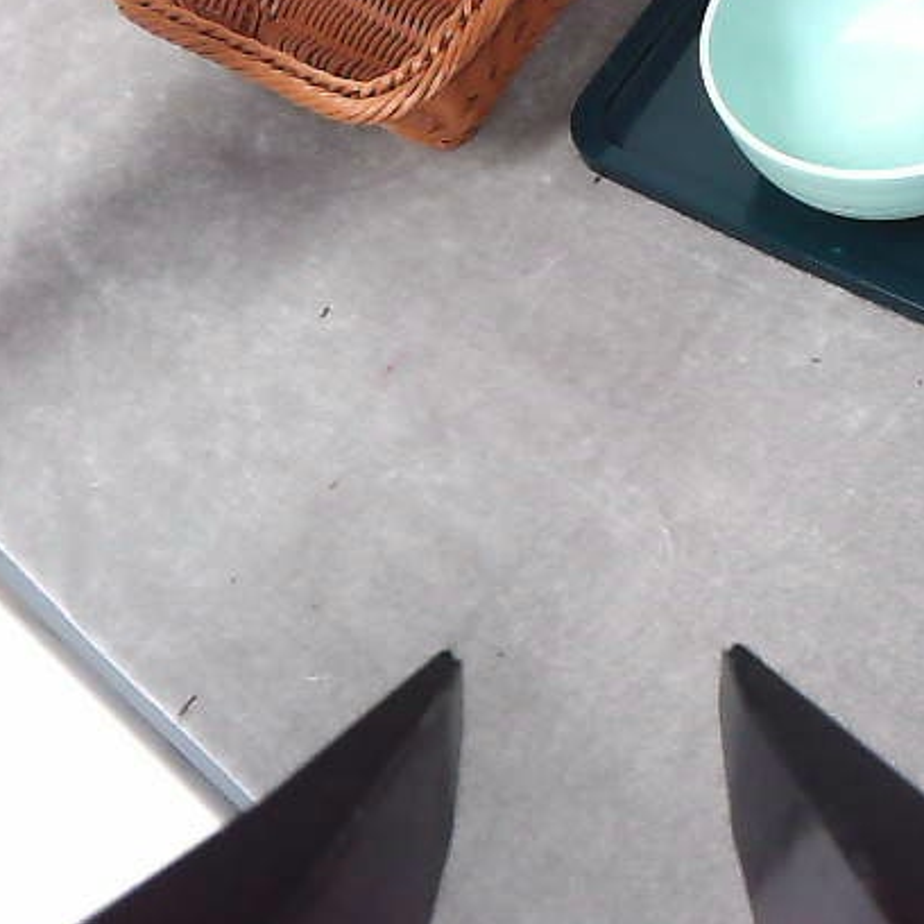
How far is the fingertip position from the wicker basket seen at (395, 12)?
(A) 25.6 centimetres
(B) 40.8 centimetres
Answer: (B) 40.8 centimetres
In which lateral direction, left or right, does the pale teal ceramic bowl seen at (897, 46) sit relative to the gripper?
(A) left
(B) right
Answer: (B) right
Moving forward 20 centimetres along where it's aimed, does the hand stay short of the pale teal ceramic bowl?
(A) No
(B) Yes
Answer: (B) Yes
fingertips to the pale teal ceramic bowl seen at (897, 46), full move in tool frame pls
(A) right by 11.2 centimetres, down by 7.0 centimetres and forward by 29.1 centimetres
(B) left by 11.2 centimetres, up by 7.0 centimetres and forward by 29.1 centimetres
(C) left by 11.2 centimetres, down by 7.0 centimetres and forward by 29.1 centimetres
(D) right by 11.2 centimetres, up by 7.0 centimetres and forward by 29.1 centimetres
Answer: (D) right by 11.2 centimetres, up by 7.0 centimetres and forward by 29.1 centimetres
